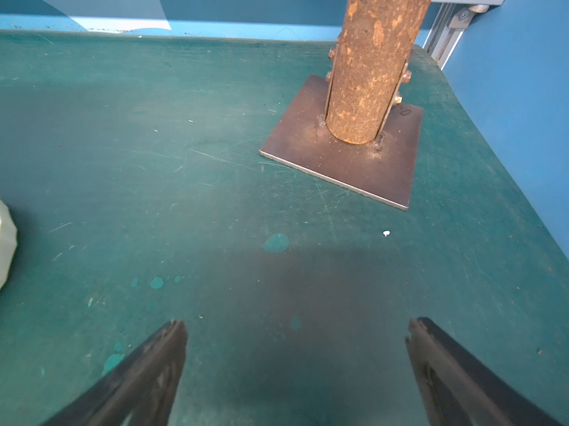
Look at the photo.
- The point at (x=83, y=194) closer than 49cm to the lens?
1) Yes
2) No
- 1
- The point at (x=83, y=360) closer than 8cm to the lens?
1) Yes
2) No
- 2
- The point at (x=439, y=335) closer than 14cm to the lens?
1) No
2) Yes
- 2
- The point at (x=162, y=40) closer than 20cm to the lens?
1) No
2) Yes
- 1
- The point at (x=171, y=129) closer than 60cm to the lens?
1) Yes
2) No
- 1
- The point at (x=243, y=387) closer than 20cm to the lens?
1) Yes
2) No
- 1
